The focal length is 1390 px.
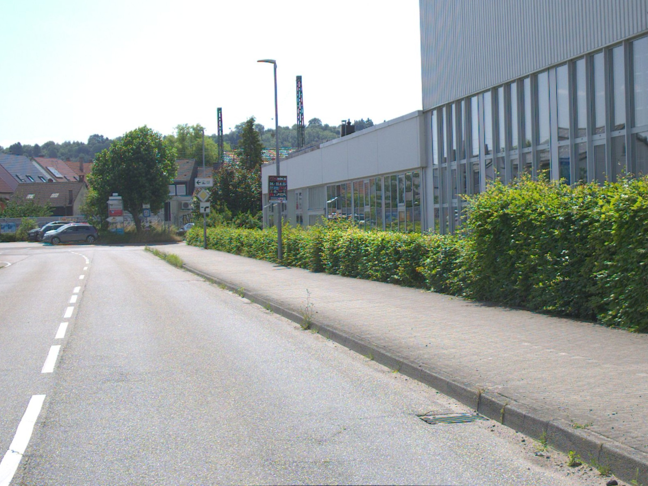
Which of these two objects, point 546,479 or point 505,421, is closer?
point 546,479

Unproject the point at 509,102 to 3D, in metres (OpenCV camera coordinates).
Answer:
(4.15, -3.13, 31.00)

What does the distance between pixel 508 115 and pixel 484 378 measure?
63.7ft

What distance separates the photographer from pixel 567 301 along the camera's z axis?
18.1 metres

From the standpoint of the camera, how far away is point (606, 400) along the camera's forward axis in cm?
1047

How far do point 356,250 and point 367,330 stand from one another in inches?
628

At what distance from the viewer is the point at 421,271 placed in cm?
2674

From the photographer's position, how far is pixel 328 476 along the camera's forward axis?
331 inches

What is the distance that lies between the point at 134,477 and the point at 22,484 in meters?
0.66

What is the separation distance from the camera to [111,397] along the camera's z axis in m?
12.2

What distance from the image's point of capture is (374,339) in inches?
654

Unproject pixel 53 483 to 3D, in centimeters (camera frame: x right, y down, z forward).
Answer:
(-161, 142, 827)

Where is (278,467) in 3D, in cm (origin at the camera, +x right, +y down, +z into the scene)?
(-29, 140, 871)

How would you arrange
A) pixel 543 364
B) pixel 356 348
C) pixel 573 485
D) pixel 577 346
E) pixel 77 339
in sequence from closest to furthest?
1. pixel 573 485
2. pixel 543 364
3. pixel 577 346
4. pixel 356 348
5. pixel 77 339

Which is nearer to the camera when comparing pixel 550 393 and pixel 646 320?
pixel 550 393

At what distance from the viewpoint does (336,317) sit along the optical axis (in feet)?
66.9

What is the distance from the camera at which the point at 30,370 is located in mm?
14731

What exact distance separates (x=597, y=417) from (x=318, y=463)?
2088 millimetres

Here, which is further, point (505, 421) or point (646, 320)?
point (646, 320)

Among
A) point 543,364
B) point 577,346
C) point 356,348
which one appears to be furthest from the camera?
point 356,348

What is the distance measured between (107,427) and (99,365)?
499 cm

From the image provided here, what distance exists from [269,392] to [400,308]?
8.86 meters

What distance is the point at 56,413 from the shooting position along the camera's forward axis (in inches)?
441
